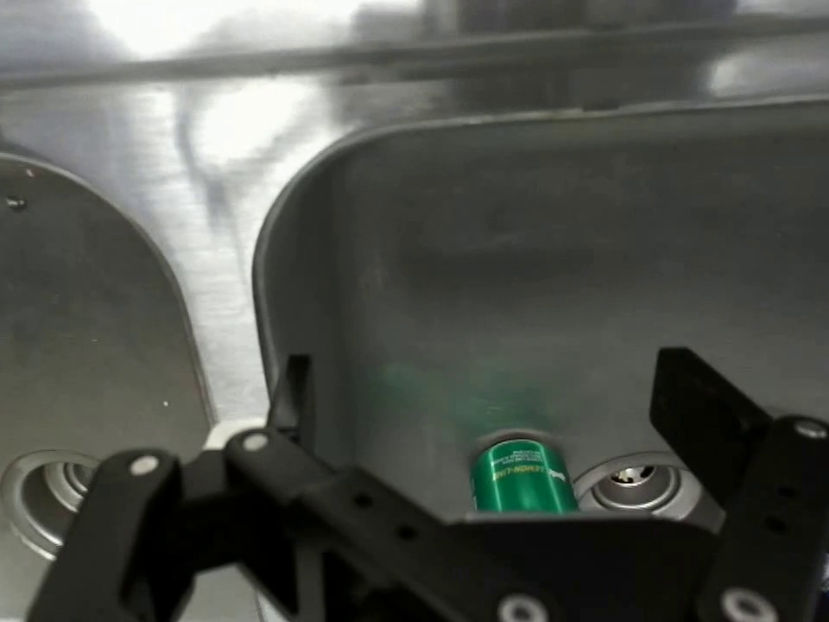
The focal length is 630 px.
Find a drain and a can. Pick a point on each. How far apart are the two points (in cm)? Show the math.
Drain: at (46, 480), depth ≈ 46.0 cm
Can: at (518, 467), depth ≈ 35.1 cm
Offset in the image plane ≈ 32.0 cm
Depth offset = 46.0 - 35.1 = 10.9 cm
Straight-line distance = √(offset in the image plane² + depth offset²) = √(32.0² + 10.9²) = 33.8 cm
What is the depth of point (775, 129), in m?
0.27
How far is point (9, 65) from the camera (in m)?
0.16
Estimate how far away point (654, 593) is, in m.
0.08
